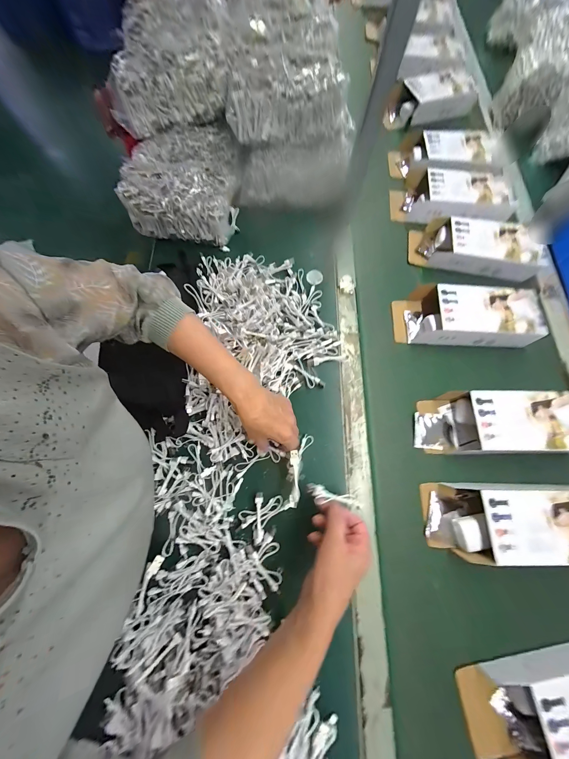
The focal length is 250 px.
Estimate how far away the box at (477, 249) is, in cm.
53.0
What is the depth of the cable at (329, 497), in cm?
35.4
